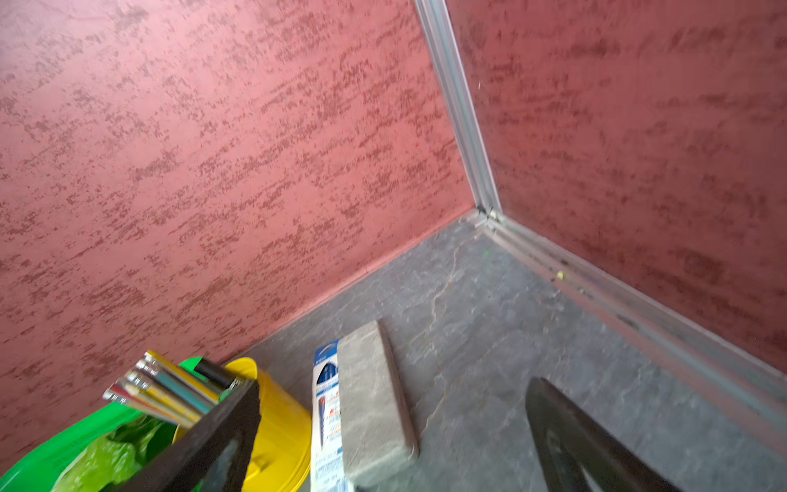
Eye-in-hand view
[request] How far am I from the yellow pencil cup, measured at the fingertips in mm? Number only.
[reply] 264
